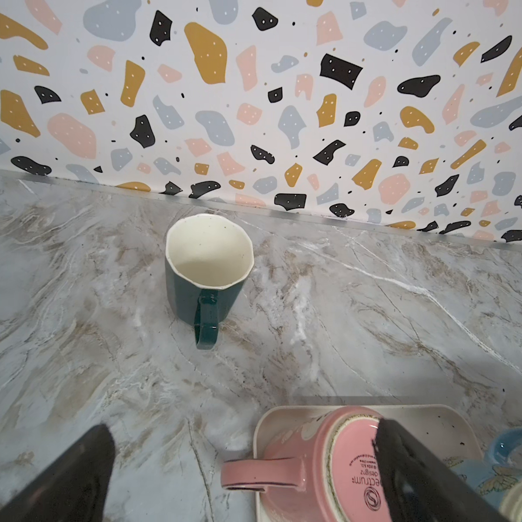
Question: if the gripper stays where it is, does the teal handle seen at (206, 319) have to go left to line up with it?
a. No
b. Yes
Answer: a.

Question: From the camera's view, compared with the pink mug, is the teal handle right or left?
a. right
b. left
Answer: b.

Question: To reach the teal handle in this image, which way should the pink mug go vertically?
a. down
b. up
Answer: b.

